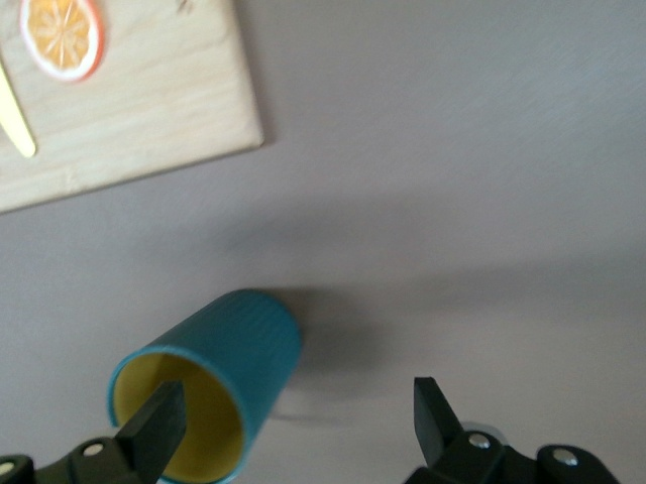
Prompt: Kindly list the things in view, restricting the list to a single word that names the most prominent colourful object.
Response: Cup

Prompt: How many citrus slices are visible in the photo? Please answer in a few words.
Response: One citrus slice

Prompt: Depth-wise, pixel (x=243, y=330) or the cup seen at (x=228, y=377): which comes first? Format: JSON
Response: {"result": "cup seen at (x=228, y=377)"}

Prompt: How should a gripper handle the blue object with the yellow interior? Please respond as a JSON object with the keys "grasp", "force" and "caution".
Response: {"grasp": "Close the jaws across opposite sides of the outer wall.", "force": "Use gentle, even pressure to avoid deforming it.", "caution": "Keep it steady while lifting, as its rounded sides may allow it to roll or slip."}

